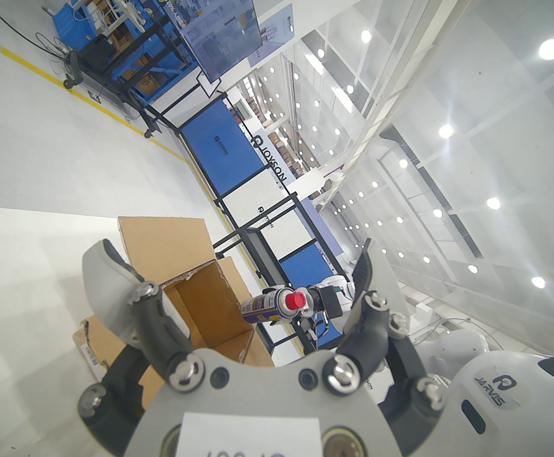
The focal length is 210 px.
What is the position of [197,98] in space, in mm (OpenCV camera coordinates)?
(-1089, -2156, 3279)

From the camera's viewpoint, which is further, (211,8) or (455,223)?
(455,223)

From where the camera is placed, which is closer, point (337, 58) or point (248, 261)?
point (248, 261)

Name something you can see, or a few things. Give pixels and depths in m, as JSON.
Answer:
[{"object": "box", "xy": [207, 285], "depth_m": 0.592}, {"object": "can", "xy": [265, 306], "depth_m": 0.454}]

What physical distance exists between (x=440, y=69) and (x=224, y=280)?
543.1 centimetres

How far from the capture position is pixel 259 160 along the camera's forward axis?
129.01 inches

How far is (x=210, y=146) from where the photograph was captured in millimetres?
3465

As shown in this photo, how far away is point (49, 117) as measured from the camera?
1.242 meters

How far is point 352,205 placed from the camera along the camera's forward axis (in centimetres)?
650.4

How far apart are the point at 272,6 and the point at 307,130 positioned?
3.921 m

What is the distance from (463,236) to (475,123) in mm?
2477

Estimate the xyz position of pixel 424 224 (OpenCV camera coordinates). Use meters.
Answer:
(4.151, -0.191, 5.247)

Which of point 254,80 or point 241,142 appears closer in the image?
point 241,142

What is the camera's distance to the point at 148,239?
34.3cm

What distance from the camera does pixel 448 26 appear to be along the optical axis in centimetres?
285.1

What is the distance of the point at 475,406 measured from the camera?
30.8 centimetres

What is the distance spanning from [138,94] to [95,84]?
0.764m

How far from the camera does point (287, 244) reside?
3.246m
